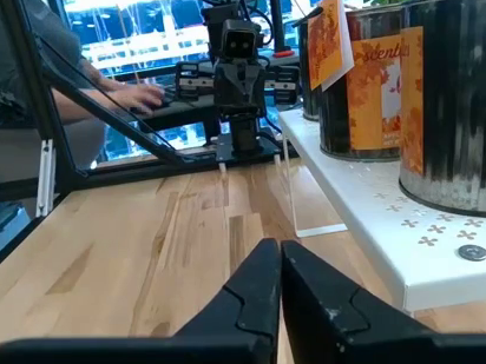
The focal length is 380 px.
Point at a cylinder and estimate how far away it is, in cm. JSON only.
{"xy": [360, 114], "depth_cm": 23.9}
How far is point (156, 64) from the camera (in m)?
3.610
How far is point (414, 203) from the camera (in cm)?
18.7
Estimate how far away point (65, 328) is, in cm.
37.8
